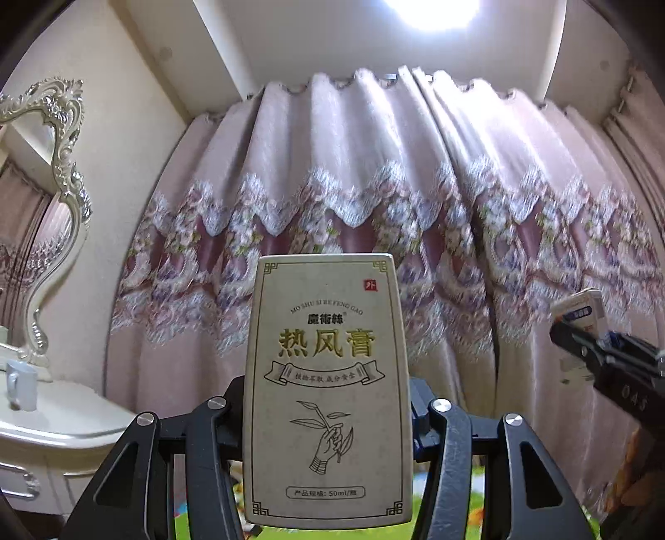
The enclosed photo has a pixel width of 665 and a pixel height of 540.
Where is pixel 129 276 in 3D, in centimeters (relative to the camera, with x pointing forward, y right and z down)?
(77.8, -77.5, -4.0)

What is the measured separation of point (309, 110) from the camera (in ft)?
3.103

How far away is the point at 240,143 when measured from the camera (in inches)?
38.12

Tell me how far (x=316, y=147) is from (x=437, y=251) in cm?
58.0

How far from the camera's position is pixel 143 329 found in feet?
2.285

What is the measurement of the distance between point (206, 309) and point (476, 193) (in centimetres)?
98.9

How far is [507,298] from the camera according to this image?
1.996 feet

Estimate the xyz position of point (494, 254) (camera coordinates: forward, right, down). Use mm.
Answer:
(651, 500, -97)

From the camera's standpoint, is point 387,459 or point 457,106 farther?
point 457,106

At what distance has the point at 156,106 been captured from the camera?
837 mm

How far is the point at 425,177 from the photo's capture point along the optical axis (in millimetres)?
819

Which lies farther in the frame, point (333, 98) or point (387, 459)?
point (333, 98)

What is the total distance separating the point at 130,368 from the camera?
665 millimetres

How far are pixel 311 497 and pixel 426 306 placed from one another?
0.690 metres

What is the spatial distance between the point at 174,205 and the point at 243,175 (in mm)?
340

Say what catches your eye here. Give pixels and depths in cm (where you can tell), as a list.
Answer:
- white dressing table (62,428)
- ornate silver mirror (62,166)
- white mug (21,384)
- tall beige carton (326,353): 7.9 cm
- pink curtain (395,187): 77.4 cm

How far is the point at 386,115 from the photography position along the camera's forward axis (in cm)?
89.8

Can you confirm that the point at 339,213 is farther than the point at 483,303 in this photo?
Yes
